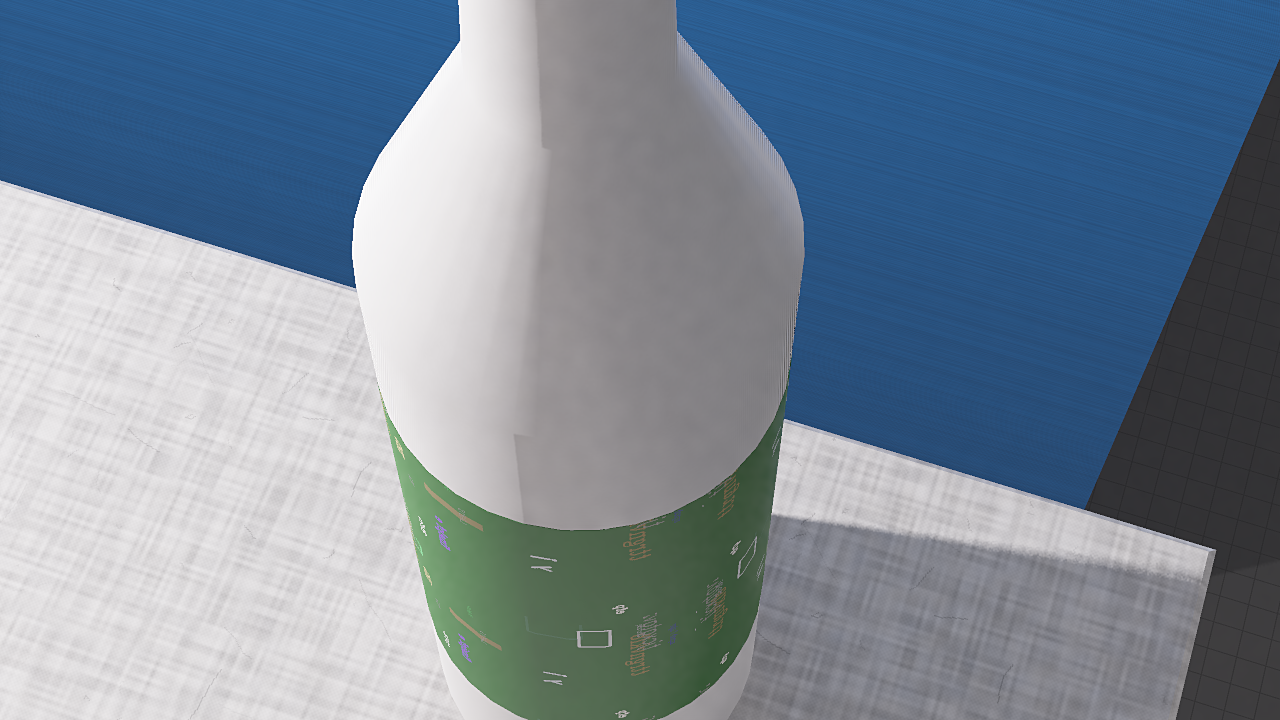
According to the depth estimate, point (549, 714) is 480 millimeters from the camera.
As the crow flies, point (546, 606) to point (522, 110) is 135 millimeters.
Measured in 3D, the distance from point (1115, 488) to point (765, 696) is 1029 millimeters.
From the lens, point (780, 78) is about 1050 millimeters away.
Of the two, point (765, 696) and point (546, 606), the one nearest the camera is point (546, 606).
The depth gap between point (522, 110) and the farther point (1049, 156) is 715 millimeters.
